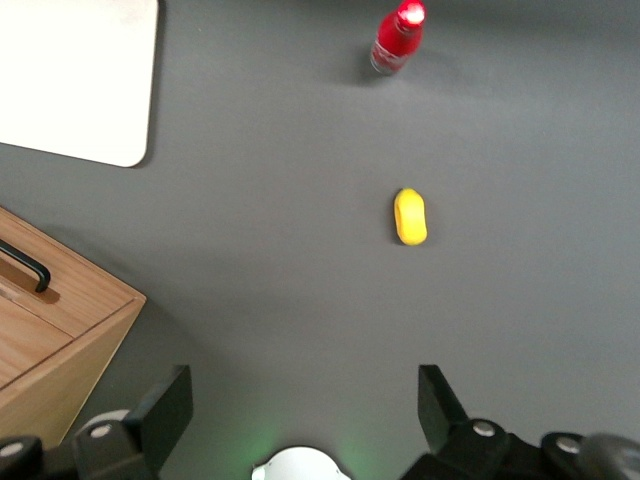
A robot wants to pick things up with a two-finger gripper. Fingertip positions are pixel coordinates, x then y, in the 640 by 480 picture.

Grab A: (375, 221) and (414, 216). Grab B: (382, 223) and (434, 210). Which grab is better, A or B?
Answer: B

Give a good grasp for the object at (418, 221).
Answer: [[388, 217], [428, 213]]

